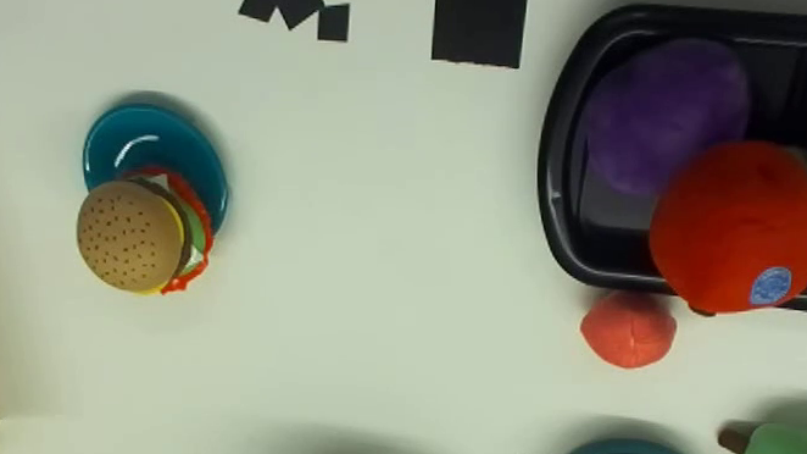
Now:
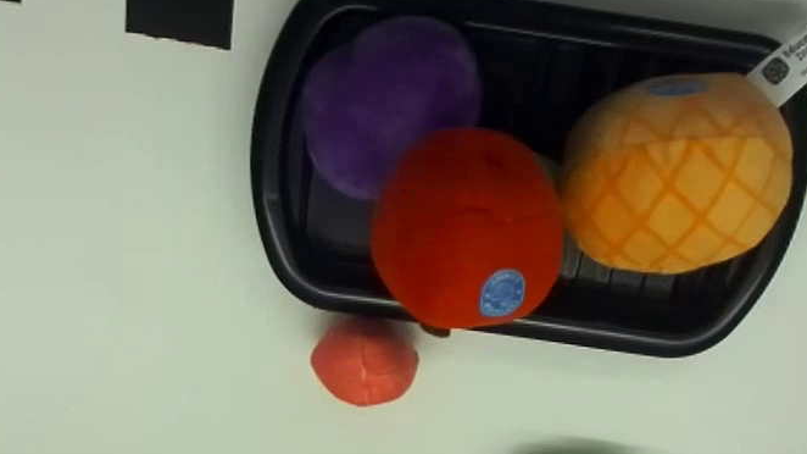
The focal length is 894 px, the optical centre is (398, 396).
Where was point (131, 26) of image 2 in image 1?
[435, 54]
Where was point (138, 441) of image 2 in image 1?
[428, 392]
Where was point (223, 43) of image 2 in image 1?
[513, 63]
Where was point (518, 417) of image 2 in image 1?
[765, 374]
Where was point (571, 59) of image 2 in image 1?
out of view
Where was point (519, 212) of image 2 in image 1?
[789, 219]
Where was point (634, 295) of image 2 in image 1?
out of view
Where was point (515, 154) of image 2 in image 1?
[785, 165]
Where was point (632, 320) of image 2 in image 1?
out of view
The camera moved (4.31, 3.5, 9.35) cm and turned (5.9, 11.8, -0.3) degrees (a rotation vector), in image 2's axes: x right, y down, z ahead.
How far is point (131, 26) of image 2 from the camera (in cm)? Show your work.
Same point in image 1: (435, 54)
Lens distortion: small
Without the rotation = (435, 54) rotated by (-5.9, -11.8, 0.3) degrees = (253, 152)
Disparity in y = 152 - 26 = 126 px
Pixels from centre = 152 - 396 = -244 px
Depth = (focal length · move down - pixels from centre · move ahead) / disparity = (894 · 3.5 - (-244) · 9.35) / 126 = (3129 - (-2281.4)) / 126 = 5410.4 / 126 = 42.9 cm
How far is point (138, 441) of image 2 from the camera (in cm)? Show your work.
Same point in image 1: (428, 392)
Lens distortion: small
Without the rotation = (428, 392) rotated by (-5.9, -11.8, 0.3) degrees = (242, 485)
Disparity in x = 242 - 138 = 104 px
Pixels from centre = 242 - 398 = -156 px
Depth = (focal length · move right - pixels from centre · move ahead) / disparity = (894 · 4.31 - (-156) · 9.35) / 104 = (3853.14 - (-1458.6)) / 104 = 5311.74 / 104 = 51.1 cm
